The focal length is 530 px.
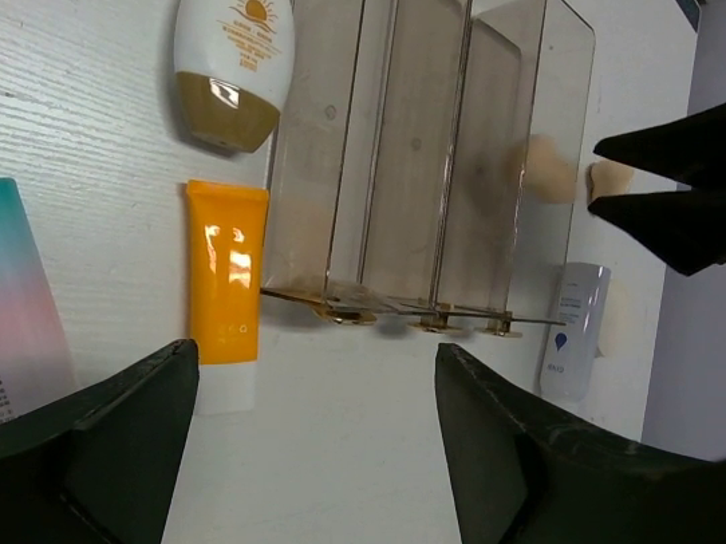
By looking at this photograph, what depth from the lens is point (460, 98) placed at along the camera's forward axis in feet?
1.311

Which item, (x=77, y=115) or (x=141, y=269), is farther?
(x=141, y=269)

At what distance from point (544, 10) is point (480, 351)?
10.12 inches

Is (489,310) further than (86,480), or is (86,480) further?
(489,310)

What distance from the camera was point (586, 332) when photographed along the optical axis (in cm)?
50.1

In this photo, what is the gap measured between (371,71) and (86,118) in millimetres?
179

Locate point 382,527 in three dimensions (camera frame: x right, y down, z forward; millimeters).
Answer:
(14, 187, 377)

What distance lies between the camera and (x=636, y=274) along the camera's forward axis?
0.680 meters

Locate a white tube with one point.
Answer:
(573, 331)

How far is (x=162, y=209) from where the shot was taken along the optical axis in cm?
24.8

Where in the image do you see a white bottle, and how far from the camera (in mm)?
(233, 48), 242 mm

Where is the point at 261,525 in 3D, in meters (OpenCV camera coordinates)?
(-0.060, 0.151, 0.302)

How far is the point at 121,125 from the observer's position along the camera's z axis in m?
0.232

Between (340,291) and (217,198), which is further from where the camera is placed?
(340,291)

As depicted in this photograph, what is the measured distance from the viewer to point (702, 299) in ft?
2.513

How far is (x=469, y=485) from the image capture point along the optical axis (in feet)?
0.363

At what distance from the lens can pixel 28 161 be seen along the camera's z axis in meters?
0.208

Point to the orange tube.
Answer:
[225,283]

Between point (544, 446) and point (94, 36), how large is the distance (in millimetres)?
239

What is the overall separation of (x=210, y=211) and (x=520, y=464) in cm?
21.0
